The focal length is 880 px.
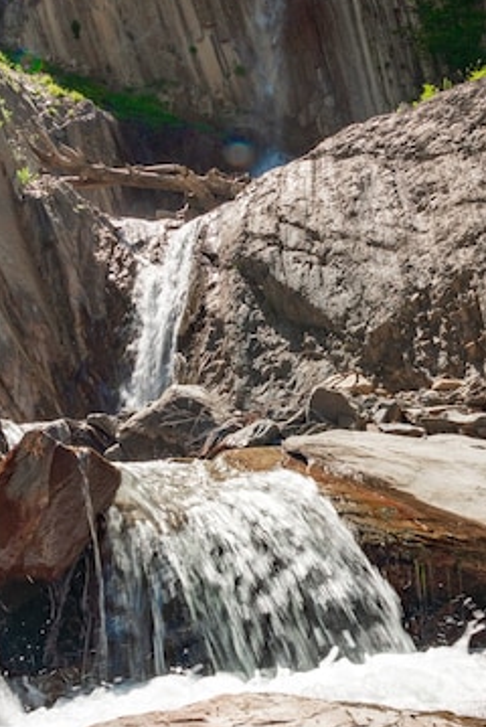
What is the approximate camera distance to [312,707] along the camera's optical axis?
3.42 metres

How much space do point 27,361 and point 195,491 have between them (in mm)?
6311

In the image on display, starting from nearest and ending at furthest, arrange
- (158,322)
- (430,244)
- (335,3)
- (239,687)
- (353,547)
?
(239,687), (353,547), (430,244), (158,322), (335,3)

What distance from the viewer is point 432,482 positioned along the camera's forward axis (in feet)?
25.4

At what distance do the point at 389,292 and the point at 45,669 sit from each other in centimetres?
829

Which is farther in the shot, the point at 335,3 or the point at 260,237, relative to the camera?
the point at 335,3

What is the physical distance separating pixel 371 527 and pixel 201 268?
358 inches

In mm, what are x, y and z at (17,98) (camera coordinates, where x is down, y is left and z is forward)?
(-5891, 5024, 20712)

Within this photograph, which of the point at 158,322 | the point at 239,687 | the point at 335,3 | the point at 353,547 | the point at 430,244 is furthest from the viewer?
the point at 335,3

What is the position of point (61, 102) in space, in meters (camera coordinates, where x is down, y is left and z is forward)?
(-7.34, 5.09, 26.10)

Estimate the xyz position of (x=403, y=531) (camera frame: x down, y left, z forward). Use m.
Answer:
(1.40, -1.34, 7.17)

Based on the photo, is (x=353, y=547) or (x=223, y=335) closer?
(x=353, y=547)

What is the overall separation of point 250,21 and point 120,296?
14593 millimetres

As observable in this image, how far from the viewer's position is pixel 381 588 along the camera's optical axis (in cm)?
699

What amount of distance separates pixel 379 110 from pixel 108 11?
10103 mm

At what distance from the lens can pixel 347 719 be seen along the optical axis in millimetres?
3282

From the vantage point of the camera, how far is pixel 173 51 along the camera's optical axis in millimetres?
28323

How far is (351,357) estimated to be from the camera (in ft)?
42.2

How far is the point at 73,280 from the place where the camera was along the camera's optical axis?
15.5m

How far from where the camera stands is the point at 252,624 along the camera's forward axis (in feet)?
22.0

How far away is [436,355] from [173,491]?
223 inches

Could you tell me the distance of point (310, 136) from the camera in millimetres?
25876

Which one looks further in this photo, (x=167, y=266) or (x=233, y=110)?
(x=233, y=110)
